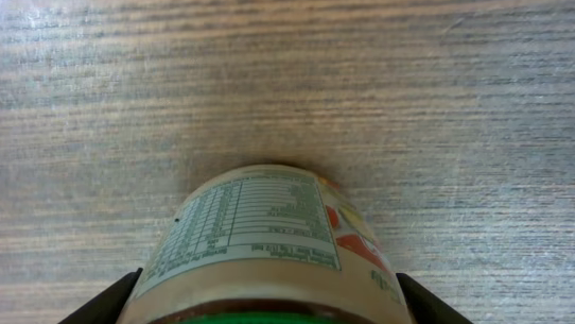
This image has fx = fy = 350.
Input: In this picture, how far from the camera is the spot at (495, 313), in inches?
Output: 5.2 in
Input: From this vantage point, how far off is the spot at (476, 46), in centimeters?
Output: 9.6 cm
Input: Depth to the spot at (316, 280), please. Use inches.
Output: 2.5 in
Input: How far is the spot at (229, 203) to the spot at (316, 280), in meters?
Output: 0.032 m
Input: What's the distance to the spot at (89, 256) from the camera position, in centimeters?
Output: 11.8 cm
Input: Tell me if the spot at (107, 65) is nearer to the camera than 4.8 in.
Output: yes
